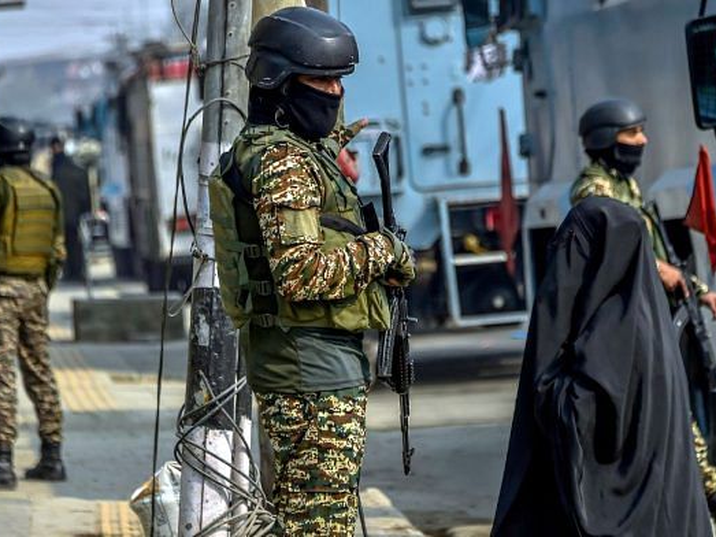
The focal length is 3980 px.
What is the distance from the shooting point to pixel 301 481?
10.5 meters

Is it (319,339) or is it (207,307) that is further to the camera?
(207,307)

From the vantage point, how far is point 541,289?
1009 cm

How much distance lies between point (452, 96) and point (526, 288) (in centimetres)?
551

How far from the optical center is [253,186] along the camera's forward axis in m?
10.3

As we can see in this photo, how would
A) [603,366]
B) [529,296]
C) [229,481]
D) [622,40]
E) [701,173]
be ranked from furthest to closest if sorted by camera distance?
[529,296] > [622,40] > [701,173] > [229,481] > [603,366]

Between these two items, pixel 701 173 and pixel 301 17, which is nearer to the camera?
pixel 301 17

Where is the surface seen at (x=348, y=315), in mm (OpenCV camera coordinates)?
(-25, 124, 10454)

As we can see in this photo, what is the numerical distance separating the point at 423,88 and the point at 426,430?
25.8 feet

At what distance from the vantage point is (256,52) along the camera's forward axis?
10.6 meters

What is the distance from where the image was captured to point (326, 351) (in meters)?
10.5

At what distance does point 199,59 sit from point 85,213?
134 feet

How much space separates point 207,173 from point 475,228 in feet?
59.6

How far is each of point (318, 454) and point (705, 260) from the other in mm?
9413

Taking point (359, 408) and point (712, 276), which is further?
point (712, 276)

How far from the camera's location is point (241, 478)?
1337 cm

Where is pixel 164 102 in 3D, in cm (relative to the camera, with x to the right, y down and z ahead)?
(-285, -245, 5872)

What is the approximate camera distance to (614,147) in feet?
52.6

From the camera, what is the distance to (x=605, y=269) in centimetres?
989

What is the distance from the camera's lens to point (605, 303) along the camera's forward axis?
9.89 metres

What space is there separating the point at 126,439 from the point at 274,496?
14088 millimetres

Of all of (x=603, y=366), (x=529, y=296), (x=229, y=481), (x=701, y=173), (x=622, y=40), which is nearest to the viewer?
(x=603, y=366)

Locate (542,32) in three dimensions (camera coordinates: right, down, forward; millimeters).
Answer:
(1213, -1550, 26119)
